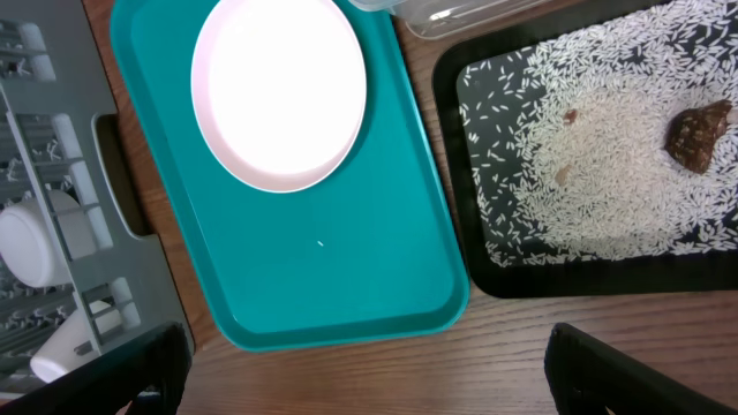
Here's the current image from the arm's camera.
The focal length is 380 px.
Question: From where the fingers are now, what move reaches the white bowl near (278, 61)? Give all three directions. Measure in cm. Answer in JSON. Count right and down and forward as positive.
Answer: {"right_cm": -8.3, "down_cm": -5.0, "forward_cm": 29.5}

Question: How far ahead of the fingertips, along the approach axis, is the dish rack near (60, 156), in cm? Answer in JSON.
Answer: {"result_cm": 30.2}

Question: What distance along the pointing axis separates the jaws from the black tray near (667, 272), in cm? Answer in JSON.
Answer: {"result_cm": 14.8}

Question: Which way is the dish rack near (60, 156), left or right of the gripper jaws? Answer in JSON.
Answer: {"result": "left"}

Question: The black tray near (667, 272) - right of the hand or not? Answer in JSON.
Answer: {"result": true}

